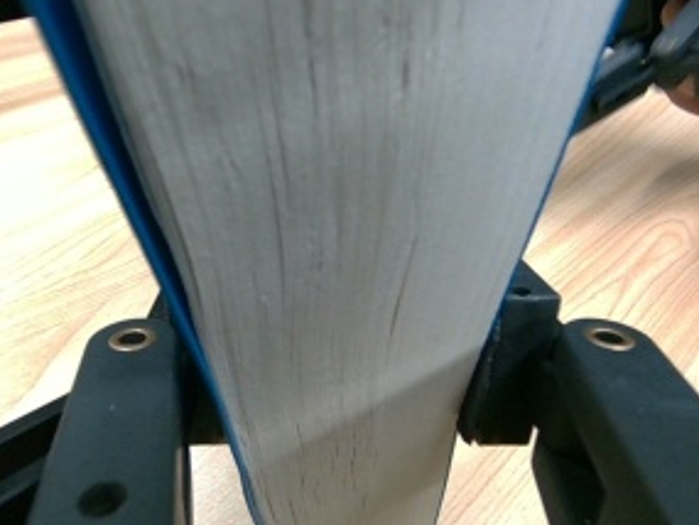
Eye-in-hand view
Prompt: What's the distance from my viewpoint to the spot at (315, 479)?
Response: 9 cm

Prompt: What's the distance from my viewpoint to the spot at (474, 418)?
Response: 9 cm

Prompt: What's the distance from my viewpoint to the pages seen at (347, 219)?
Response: 6 cm

